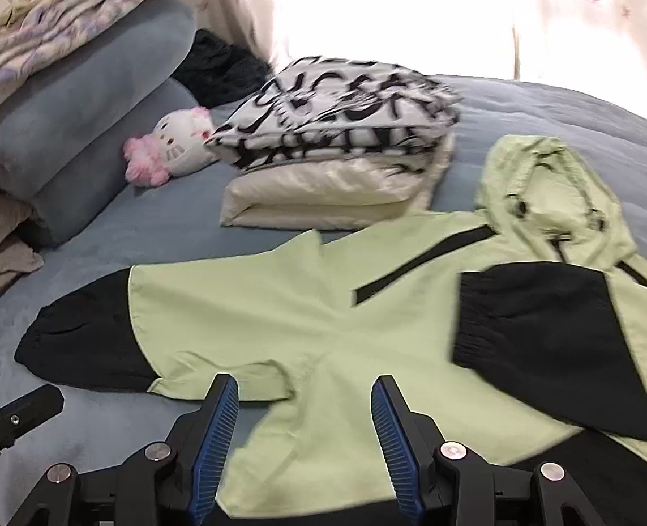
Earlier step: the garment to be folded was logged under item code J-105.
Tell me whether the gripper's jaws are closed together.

No, they are apart.

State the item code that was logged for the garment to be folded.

J-105

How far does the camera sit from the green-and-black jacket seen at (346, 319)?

15.9 inches

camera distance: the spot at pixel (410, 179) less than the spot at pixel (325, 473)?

No

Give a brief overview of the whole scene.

A light green and black hooded jacket is spread out on a blue-grey bed-like surface, with one sleeve stretched out to the left and the other folded across its front. Behind it are a stack of folded fabric items and a small white and pink plush toy, with bright light coming from the back. A black gripper with two fingers reaches in from the bottom edge.

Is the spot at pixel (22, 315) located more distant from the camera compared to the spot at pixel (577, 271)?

Yes

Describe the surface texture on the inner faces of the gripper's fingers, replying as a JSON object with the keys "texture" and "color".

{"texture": "ridged", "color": "blue"}

